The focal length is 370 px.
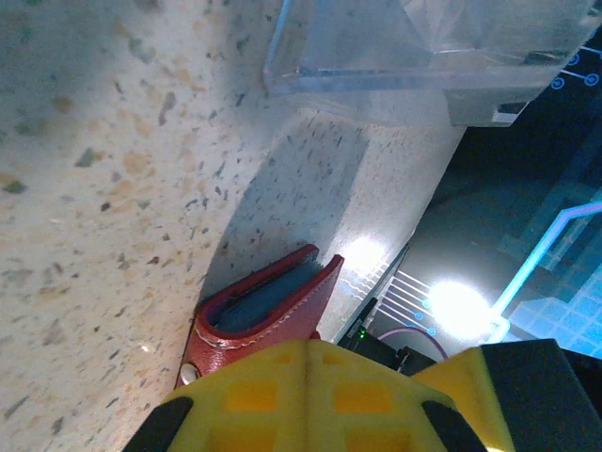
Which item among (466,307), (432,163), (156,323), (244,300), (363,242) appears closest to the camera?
(156,323)

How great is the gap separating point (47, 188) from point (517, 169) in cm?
72.9

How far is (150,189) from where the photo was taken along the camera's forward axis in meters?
0.060

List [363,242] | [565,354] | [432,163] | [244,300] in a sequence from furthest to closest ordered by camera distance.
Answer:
[432,163] → [363,242] → [565,354] → [244,300]

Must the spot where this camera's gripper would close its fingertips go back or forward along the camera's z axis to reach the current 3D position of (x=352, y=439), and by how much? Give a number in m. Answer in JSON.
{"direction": "back", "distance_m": 0.034}

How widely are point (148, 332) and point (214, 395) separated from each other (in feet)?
0.078

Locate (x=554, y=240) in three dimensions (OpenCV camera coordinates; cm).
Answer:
(44.9, 2.7, 64.1)

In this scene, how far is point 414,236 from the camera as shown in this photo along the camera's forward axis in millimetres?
760

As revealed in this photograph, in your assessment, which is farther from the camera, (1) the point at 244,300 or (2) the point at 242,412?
(1) the point at 244,300

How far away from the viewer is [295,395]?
0.065m

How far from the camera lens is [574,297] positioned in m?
0.652

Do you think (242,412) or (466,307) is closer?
(242,412)

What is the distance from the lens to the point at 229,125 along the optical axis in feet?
0.228

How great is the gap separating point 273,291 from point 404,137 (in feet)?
0.455

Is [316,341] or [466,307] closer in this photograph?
[316,341]

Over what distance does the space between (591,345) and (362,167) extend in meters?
0.745

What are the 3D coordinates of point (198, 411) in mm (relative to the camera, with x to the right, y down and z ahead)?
(-17, 31, 61)

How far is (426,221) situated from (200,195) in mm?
721

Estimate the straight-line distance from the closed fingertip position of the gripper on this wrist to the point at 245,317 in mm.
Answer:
20

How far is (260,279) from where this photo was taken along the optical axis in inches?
4.45

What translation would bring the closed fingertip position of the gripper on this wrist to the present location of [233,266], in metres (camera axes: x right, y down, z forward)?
(-0.020, -0.023, 0.007)

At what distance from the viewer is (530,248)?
66.3 centimetres

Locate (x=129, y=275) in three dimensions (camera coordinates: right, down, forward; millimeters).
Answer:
(-31, 9, 65)

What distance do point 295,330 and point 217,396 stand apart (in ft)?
0.186

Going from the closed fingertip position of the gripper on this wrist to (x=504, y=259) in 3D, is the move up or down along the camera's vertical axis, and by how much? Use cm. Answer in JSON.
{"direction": "down", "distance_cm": 3.0}

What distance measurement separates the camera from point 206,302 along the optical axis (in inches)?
3.70

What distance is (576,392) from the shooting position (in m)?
0.111
